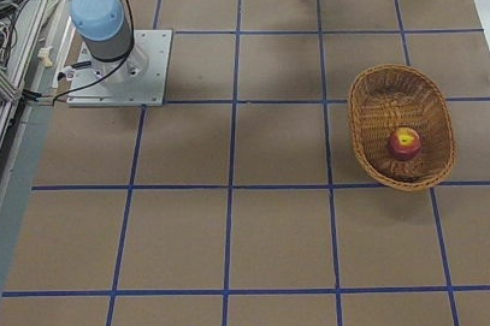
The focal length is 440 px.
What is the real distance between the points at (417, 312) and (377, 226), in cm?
19.0
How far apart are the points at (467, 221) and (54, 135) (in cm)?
102.6
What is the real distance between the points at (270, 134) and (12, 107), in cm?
145.0
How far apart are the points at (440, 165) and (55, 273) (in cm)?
88.8
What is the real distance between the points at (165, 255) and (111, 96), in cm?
45.6
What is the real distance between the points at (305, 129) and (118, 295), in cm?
57.4
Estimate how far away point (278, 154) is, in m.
1.105
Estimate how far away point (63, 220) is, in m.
1.025
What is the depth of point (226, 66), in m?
1.233
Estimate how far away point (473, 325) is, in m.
0.907
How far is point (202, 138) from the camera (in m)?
1.127
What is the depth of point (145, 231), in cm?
101.1
